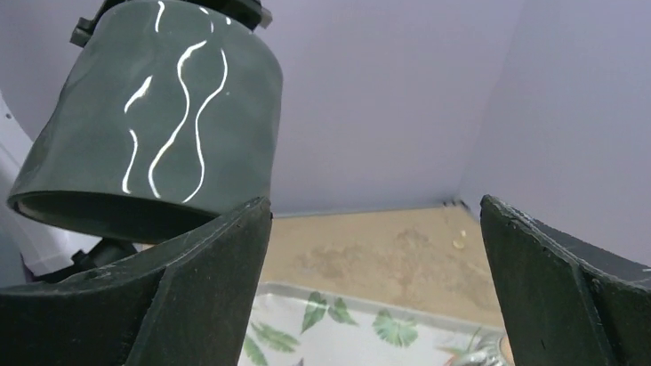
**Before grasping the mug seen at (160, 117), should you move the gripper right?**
No

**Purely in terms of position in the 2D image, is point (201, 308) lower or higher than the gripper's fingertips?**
In the 2D image, point (201, 308) appears lower than the gripper's fingertips.

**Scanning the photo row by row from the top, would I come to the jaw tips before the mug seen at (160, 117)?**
No.

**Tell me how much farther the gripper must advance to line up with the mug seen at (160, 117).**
0.024 m in the pointing direction.

